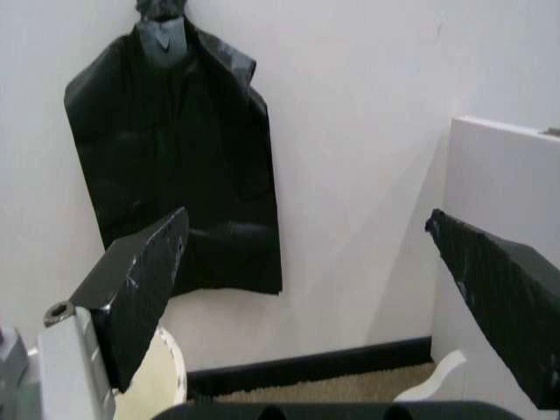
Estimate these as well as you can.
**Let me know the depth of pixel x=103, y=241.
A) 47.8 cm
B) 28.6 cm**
A

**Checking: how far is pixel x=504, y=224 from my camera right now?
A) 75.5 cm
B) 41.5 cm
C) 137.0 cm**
B

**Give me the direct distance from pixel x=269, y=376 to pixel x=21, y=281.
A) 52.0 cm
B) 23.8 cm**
A

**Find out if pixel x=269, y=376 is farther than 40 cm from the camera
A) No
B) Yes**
B

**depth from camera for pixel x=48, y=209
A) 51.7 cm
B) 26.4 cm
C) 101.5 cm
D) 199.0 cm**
A

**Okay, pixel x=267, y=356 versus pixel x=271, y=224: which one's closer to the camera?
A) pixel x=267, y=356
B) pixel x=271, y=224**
B

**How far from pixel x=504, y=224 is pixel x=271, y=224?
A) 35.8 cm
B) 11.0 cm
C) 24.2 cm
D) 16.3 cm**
A

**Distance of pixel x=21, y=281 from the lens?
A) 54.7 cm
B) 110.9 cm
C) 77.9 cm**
A

